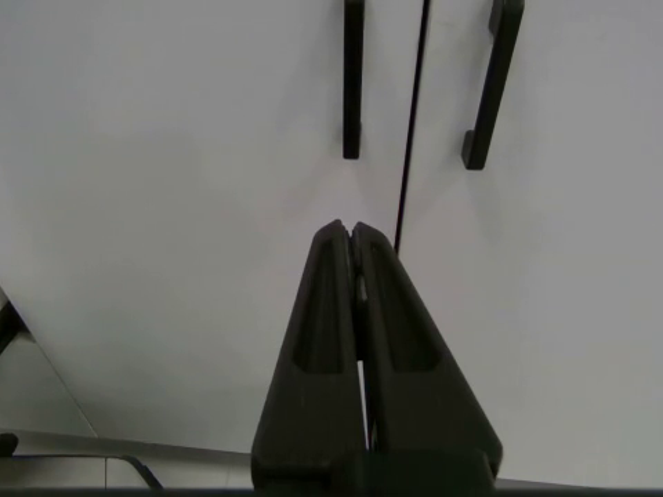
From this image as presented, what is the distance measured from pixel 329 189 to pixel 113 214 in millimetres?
180

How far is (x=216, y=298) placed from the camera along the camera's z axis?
416mm

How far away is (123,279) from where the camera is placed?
1.337 feet

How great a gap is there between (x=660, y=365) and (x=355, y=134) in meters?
0.388

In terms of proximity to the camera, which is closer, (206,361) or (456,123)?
(456,123)

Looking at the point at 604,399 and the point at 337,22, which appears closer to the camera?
the point at 337,22

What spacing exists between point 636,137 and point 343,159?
0.193m

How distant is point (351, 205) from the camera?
34.1 centimetres

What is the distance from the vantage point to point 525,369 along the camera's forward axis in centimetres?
45.6

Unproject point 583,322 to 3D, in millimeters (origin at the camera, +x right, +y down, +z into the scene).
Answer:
(227, 67, 409)

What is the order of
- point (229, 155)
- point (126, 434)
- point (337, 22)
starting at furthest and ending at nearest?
point (126, 434), point (229, 155), point (337, 22)

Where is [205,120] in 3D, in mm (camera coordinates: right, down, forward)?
(-88, -88, 304)

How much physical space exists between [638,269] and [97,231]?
450 millimetres

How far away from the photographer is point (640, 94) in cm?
27.9

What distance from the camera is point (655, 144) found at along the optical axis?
0.981 ft

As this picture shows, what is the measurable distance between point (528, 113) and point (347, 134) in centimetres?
11.8

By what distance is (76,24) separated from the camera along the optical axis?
10.52 inches

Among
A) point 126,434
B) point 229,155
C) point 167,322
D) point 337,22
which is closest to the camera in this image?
point 337,22

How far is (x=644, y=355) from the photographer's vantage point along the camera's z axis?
43.1 cm

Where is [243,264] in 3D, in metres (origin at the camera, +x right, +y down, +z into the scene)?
(-0.077, 0.014, 0.386)

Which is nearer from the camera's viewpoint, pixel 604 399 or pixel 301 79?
pixel 301 79

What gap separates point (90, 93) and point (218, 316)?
0.226 metres

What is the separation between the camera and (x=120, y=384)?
523 millimetres
